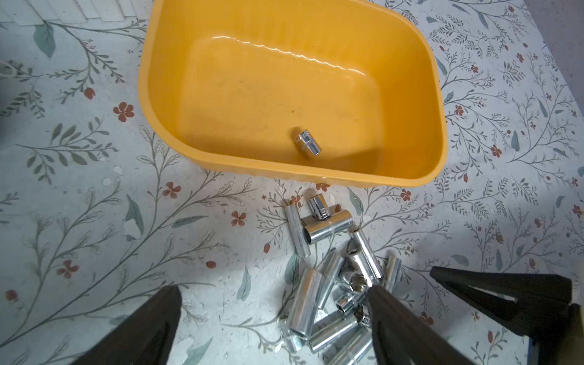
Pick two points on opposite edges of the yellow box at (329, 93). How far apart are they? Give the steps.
Physical size: about 24.7 cm
Edges: (138, 93), (441, 93)
Size in the image = 441 - 138 = 303 px
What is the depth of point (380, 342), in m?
0.084
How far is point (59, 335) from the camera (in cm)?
14.1
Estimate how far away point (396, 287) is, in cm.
20.5
